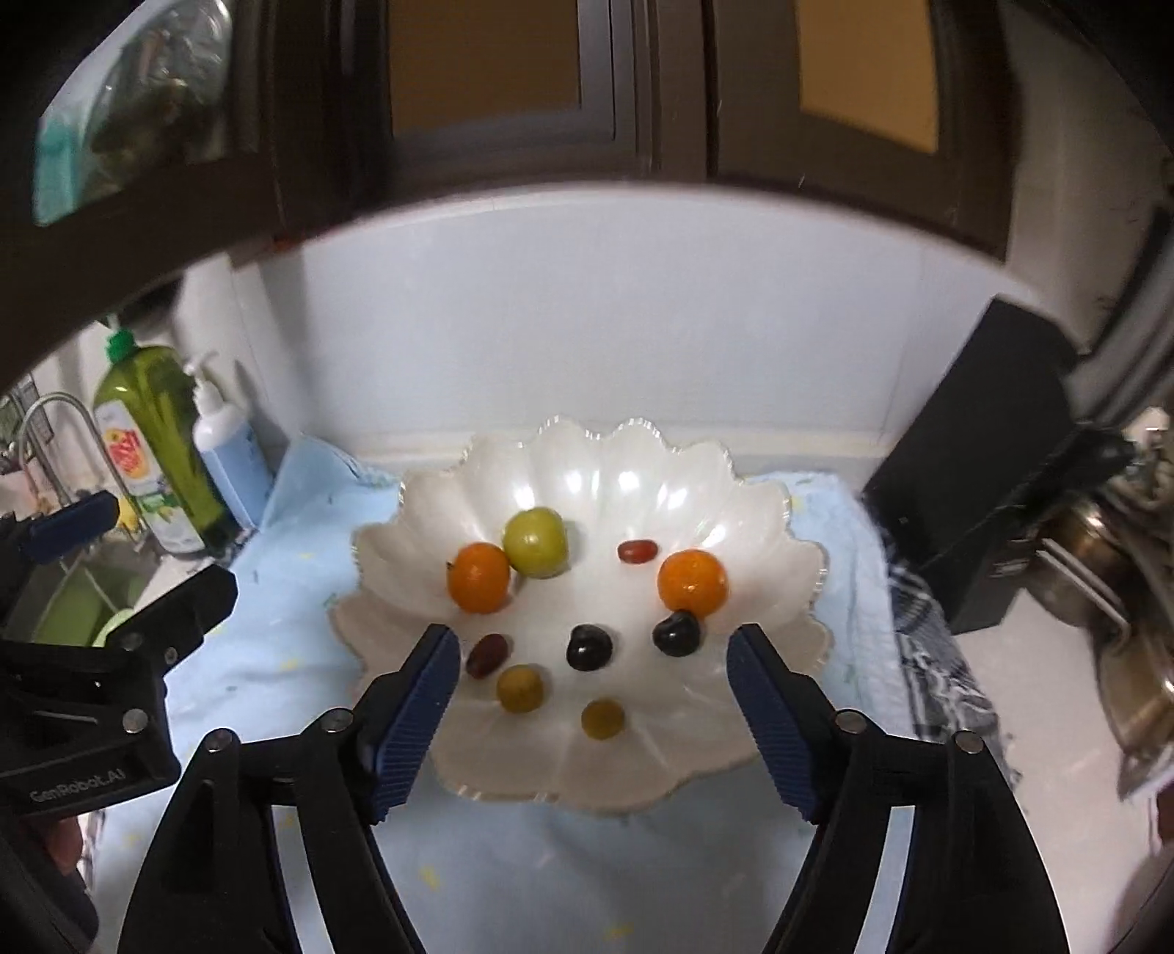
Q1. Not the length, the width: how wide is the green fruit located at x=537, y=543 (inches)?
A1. 1.7 in

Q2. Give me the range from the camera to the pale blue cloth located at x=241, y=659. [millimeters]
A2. 253 mm

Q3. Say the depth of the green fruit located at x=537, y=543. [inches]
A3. 11.3 in

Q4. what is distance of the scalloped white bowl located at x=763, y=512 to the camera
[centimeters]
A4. 28.7 cm

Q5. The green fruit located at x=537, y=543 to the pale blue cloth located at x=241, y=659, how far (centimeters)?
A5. 25.2 cm

